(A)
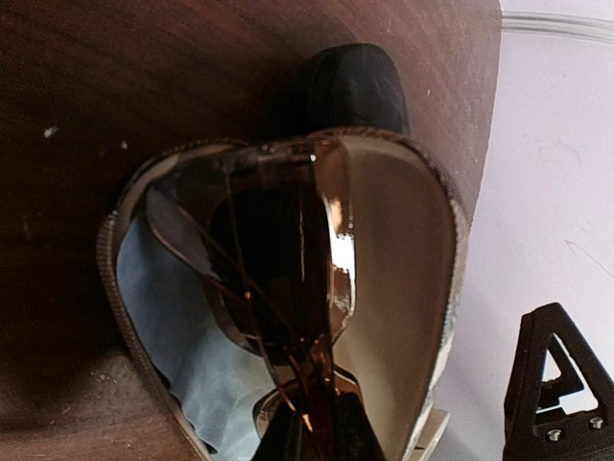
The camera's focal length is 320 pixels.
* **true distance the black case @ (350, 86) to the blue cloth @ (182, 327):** 89 millimetres.
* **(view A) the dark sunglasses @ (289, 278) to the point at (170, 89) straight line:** 64 millimetres.
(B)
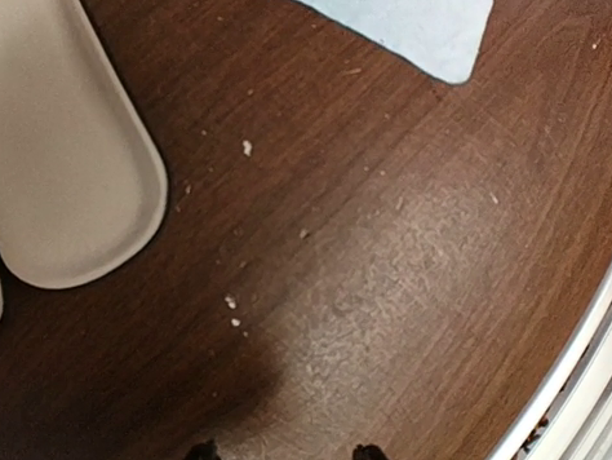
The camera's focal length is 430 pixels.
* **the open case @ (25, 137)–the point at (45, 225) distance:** 31 millimetres.
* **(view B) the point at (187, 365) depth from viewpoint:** 133 millimetres.
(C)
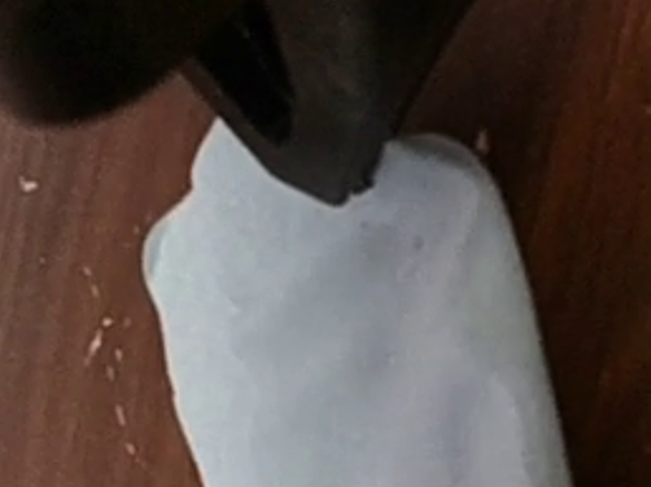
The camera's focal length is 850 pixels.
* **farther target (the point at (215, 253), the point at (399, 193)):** The point at (215, 253).
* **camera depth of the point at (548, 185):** 122 millimetres.
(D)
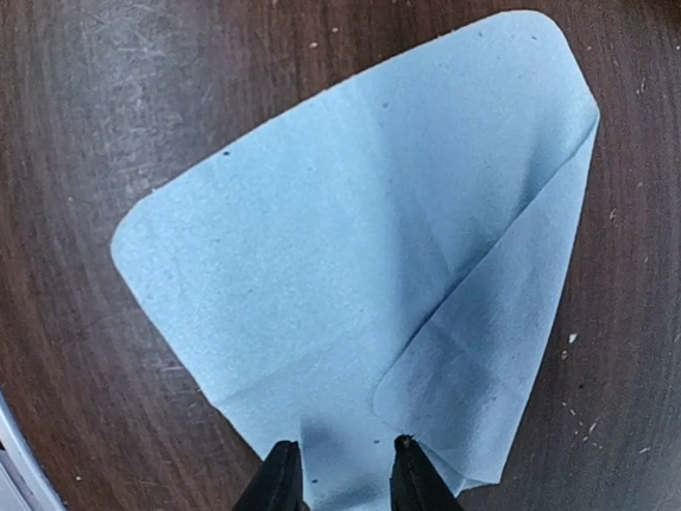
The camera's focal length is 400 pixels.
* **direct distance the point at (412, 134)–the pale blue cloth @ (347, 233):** 28 millimetres.
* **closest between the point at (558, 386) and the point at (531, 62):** The point at (531, 62).
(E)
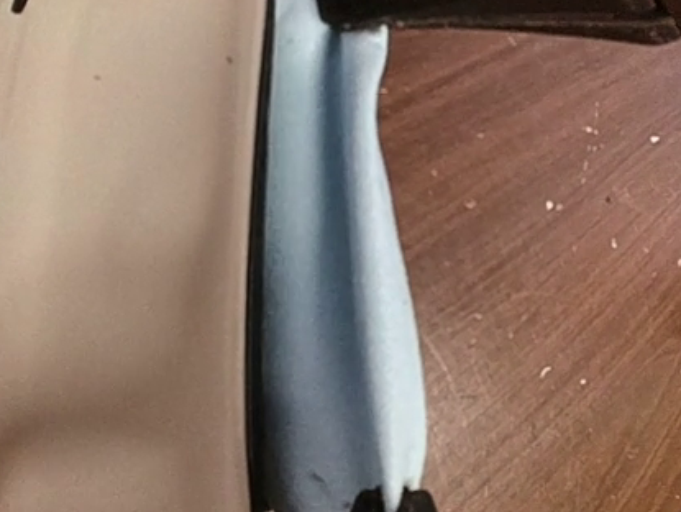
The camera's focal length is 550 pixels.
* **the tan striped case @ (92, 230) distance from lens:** 101 millimetres.
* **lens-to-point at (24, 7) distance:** 102 millimetres.
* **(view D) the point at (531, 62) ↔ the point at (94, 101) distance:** 112 millimetres.
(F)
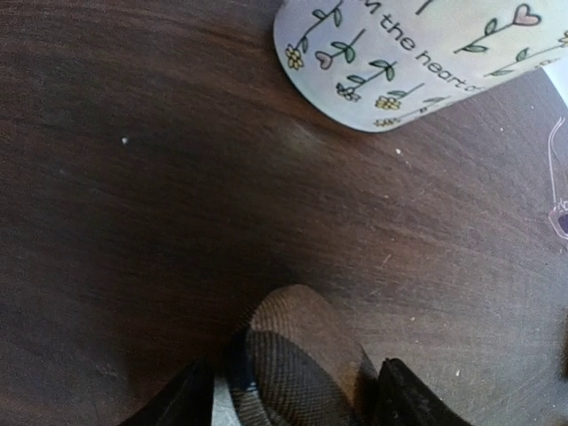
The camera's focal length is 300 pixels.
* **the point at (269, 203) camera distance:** 120 millimetres.
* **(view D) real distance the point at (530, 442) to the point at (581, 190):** 88 millimetres.
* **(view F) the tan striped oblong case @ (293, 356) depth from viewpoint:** 77 millimetres.
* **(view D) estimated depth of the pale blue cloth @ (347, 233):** 95 millimetres.
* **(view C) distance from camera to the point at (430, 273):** 121 millimetres.
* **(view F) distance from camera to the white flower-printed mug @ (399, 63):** 80 millimetres.
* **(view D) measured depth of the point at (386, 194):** 94 millimetres.
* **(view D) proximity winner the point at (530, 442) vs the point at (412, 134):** The point at (412, 134).
